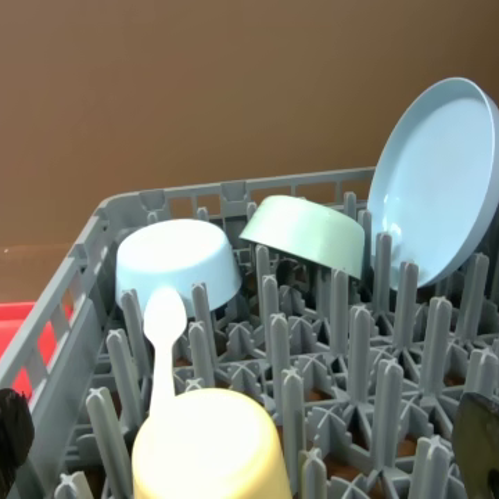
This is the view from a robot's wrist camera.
How far ahead, along the approach direction, is the pale blue plate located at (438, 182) from the gripper fingers? No need to be exact.

33 cm along the approach axis.

how far left-right is the pale blue plate relative to the hand
No need to be exact.

Should be 18 cm right.

